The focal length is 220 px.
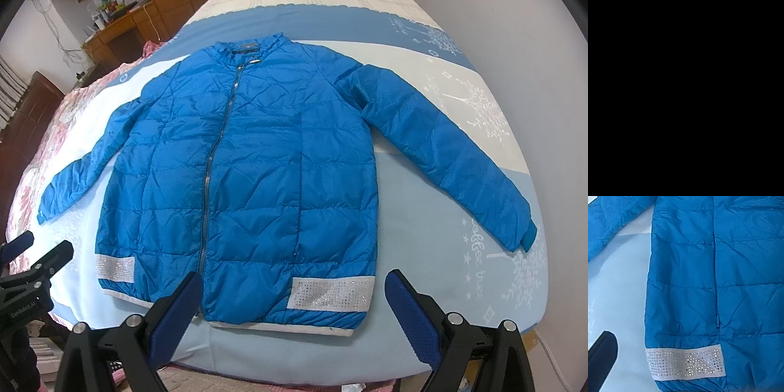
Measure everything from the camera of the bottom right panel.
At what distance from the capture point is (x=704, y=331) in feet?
0.956

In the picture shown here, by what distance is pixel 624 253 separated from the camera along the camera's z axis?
38.0cm

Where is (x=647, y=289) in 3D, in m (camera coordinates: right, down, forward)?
(-0.053, -0.006, 0.303)

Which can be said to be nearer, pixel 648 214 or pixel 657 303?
pixel 657 303

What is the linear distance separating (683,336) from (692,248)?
0.130 meters

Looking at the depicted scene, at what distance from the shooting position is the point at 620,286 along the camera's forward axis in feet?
1.199

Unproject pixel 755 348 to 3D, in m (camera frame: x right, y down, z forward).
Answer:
(0.088, 0.072, 0.270)

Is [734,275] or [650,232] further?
[650,232]

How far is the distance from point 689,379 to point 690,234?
0.698 feet

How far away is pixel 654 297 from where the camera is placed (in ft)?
0.972

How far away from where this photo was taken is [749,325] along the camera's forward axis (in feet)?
0.920

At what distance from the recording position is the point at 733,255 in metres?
0.308

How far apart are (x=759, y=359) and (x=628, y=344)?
19.6 cm

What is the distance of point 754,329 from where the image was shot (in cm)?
27.8

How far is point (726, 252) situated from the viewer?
313 millimetres

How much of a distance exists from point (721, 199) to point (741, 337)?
0.232 meters

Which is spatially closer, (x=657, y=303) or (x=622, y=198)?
(x=657, y=303)

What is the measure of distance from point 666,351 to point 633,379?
0.276 ft

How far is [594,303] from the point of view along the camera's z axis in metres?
0.373

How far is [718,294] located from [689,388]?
134 millimetres

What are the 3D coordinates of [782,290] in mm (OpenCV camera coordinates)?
(130, -3, 279)
